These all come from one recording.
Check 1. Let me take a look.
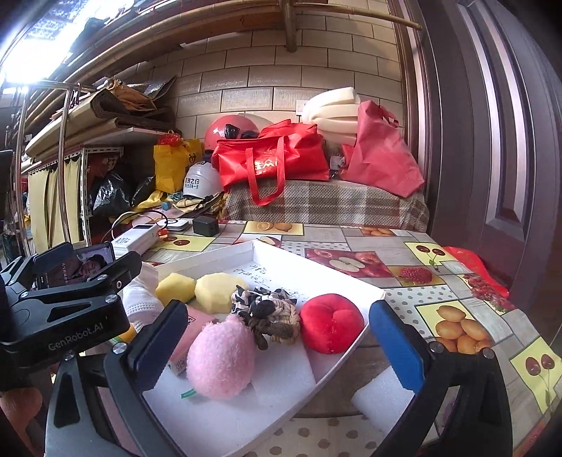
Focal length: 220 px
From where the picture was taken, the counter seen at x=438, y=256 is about 42.1 cm away.
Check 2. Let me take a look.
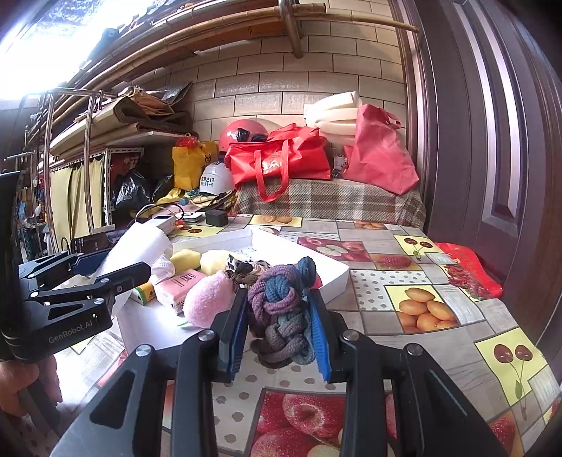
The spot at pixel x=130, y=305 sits 24.5 cm from the camera.
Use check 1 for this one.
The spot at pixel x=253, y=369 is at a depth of 14.9 cm.
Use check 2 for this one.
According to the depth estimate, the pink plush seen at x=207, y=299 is 21.2 cm from the camera.
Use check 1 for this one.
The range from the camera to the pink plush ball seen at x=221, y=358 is 13.5 cm.
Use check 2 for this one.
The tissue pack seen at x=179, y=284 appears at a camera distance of 25.8 cm.
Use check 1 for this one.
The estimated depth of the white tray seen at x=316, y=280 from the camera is 30.6 cm.
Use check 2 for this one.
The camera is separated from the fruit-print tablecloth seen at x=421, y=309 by 25.7 cm.
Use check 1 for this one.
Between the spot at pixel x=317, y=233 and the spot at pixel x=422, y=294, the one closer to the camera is the spot at pixel x=422, y=294.
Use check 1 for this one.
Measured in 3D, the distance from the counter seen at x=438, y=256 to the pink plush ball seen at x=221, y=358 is 52.0 cm.
